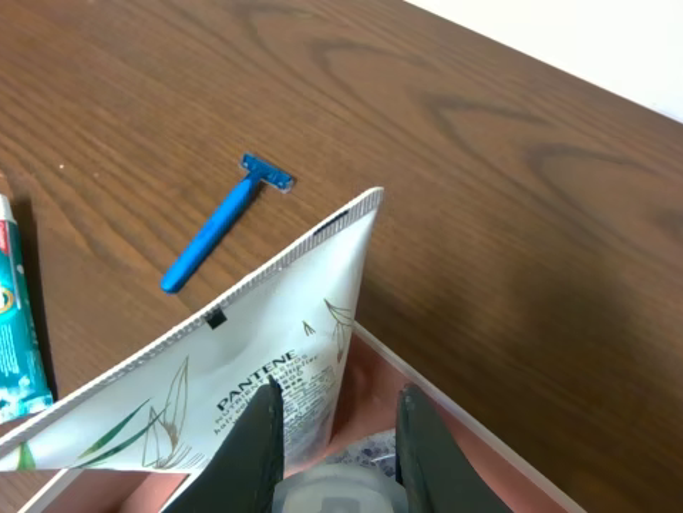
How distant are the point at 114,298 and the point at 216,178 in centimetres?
10.7

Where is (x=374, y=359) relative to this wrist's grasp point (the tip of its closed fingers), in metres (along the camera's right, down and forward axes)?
(0.015, 0.013, 0.118)

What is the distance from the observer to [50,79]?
371 millimetres

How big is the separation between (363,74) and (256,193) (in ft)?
0.47

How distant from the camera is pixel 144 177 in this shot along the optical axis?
33.3cm

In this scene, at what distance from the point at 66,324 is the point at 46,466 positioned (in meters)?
0.24

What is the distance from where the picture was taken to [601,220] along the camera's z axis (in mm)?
333

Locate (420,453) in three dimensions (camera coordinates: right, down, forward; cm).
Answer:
(1.2, 2.9, 6.7)

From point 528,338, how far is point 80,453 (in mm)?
270

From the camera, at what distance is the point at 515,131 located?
14.39 inches

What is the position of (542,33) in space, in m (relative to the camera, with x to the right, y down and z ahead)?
(0.169, -0.187, 0.383)

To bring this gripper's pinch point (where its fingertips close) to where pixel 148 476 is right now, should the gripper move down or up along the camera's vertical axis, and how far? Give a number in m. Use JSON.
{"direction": "down", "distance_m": 0.083}

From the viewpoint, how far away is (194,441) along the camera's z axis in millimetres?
99

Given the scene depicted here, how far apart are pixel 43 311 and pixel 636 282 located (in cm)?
38.9

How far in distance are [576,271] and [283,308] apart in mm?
283

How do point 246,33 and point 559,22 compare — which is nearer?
point 559,22

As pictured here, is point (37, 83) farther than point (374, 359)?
Yes

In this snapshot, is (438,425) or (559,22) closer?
(438,425)

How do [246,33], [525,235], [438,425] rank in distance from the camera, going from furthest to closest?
[246,33]
[525,235]
[438,425]

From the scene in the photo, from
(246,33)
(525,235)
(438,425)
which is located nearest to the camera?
(438,425)

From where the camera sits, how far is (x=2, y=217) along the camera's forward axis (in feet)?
0.96

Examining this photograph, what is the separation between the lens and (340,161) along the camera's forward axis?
346 mm

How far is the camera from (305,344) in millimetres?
102

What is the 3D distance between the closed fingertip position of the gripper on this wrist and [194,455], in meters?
0.04

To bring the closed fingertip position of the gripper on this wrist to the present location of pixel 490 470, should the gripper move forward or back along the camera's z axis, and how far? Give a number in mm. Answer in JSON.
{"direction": "forward", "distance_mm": 106}

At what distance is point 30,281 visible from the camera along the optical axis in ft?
0.97

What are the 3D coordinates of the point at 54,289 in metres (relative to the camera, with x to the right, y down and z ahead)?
(-0.182, 0.021, 0.293)
